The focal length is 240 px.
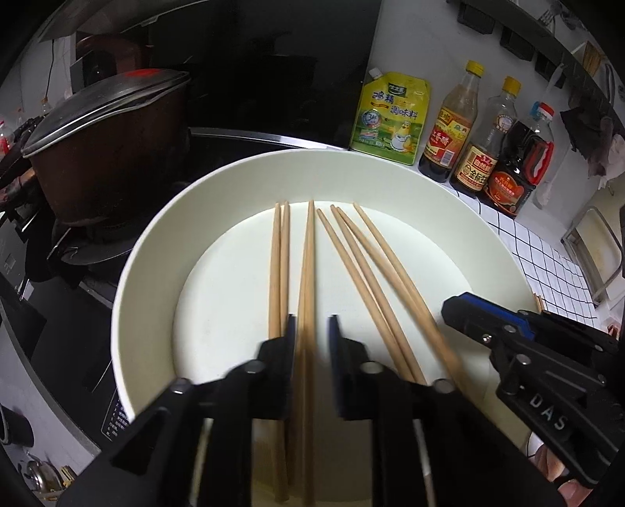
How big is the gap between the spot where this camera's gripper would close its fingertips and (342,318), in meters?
0.04

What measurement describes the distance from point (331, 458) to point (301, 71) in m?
0.46

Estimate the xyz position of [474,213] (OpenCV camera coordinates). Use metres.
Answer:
(0.154, -0.046, 0.185)

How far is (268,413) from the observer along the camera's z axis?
65 mm

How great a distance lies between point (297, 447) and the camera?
10.5 cm

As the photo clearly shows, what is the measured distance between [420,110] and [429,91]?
4.6 cm

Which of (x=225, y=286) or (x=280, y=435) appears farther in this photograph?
(x=225, y=286)

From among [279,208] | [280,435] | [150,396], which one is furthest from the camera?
[279,208]

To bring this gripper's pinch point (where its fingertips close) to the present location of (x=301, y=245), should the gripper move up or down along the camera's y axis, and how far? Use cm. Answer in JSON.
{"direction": "up", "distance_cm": 4.9}

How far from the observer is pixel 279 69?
295 millimetres

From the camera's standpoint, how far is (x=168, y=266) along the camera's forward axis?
0.476 feet

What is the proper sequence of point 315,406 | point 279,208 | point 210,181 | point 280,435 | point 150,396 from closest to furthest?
point 150,396 < point 280,435 < point 315,406 < point 210,181 < point 279,208

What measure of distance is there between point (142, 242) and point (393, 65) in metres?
0.47

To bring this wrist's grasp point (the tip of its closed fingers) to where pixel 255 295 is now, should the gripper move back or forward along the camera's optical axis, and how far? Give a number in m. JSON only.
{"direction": "forward", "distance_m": 0.040}

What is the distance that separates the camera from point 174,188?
0.19m

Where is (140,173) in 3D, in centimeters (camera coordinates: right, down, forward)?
(-14.2, -7.3, 15.0)

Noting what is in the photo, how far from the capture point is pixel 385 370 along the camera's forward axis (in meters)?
0.08

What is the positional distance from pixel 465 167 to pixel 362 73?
0.24 m

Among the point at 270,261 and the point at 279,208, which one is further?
the point at 279,208

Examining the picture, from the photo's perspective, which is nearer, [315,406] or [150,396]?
[150,396]

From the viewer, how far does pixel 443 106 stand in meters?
0.30

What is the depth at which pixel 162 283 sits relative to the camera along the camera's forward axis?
13.8 centimetres

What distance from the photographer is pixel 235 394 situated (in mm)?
62

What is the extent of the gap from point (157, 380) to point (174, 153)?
0.19 metres

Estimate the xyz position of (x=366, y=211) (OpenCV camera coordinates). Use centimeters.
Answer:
(5.7, -5.3, 24.5)

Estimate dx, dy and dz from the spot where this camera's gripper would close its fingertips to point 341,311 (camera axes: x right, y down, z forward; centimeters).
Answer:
(2.2, 0.1, 4.0)

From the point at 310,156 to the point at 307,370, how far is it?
0.18m
